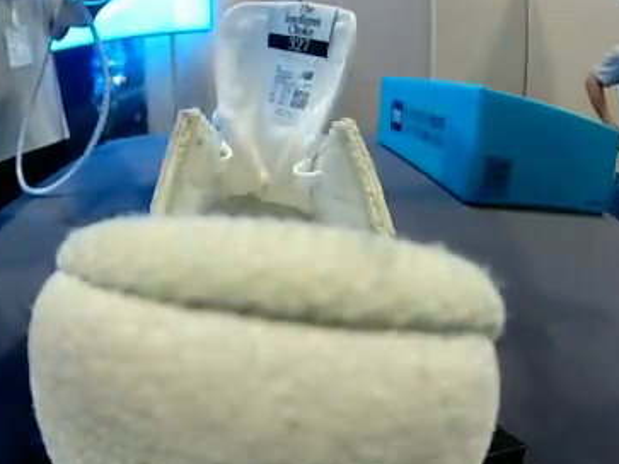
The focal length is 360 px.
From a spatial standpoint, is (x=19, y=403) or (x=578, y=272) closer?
(x=19, y=403)

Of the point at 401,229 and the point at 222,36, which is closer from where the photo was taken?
the point at 222,36

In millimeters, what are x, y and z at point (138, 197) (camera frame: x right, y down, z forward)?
(-205, -47, 402)

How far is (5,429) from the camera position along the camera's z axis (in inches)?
4.19

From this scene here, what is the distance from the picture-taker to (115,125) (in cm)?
192.0

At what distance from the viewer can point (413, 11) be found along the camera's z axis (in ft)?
5.075

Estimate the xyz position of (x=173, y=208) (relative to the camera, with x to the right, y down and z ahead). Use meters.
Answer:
(-0.040, -0.008, 0.102)

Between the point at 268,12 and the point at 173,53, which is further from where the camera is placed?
the point at 173,53

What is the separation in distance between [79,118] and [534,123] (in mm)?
2024

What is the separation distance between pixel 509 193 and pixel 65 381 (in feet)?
1.544

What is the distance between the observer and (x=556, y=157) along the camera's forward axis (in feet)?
1.279

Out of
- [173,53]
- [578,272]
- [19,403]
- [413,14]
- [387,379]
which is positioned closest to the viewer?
[387,379]

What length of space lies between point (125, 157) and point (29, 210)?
26.4 cm

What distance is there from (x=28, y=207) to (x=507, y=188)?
2.102 feet

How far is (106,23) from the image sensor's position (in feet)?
4.514

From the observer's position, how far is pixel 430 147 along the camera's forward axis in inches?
19.24

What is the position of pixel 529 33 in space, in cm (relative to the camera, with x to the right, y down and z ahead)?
(139.6, -128.2, 169.0)

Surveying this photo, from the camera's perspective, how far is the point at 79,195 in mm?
424

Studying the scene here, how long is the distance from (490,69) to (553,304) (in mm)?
2017

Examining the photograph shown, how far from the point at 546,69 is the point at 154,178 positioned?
2.337m

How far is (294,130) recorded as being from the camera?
0.521 ft

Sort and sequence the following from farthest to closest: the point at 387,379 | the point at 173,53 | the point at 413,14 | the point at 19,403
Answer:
the point at 173,53, the point at 413,14, the point at 19,403, the point at 387,379

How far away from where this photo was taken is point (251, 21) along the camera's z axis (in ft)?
0.506
